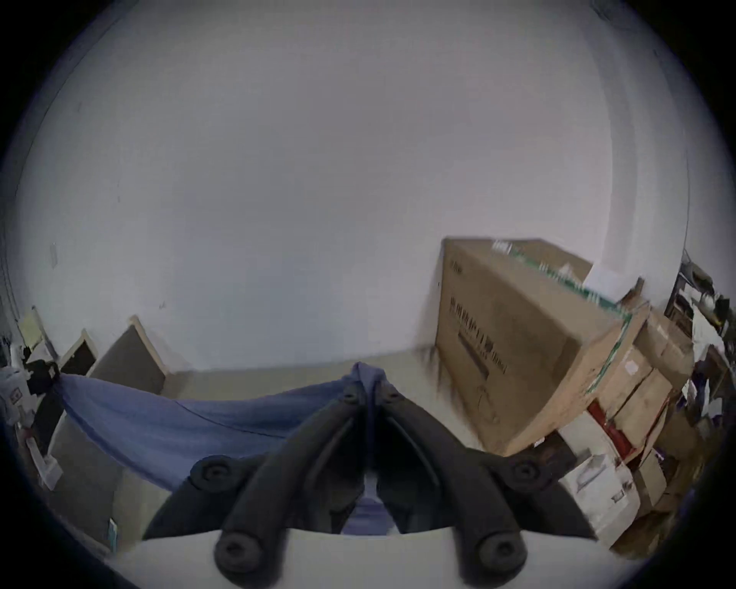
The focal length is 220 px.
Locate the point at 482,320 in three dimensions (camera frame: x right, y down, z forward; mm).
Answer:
(323, 70, 557)

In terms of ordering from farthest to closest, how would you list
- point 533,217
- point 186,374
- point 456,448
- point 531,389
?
point 186,374, point 533,217, point 531,389, point 456,448

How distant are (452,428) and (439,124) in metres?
1.017

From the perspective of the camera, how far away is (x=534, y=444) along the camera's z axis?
0.476 meters

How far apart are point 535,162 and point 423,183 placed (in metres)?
0.520

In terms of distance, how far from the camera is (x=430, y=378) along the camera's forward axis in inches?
32.84

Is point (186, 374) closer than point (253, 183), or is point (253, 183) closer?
point (253, 183)

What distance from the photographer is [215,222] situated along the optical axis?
611 mm

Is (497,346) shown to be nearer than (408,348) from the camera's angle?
Yes

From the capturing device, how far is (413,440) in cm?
6.3

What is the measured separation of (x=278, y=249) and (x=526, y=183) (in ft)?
3.231

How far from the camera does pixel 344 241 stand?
718mm

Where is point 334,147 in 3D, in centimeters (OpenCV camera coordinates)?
(-10.1, -45.1, 56.4)

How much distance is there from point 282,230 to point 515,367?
0.778 m

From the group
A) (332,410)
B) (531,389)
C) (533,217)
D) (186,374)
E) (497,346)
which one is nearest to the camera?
(332,410)

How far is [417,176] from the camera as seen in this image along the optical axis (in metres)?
0.635

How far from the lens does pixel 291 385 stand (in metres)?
0.841

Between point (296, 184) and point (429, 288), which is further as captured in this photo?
point (429, 288)

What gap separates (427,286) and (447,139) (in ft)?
1.817

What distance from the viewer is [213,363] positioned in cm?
87.8

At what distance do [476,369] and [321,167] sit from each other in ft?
2.593

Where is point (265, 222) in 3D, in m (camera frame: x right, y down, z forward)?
(-0.340, -0.240, 0.646)

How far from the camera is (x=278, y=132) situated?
20.13 inches
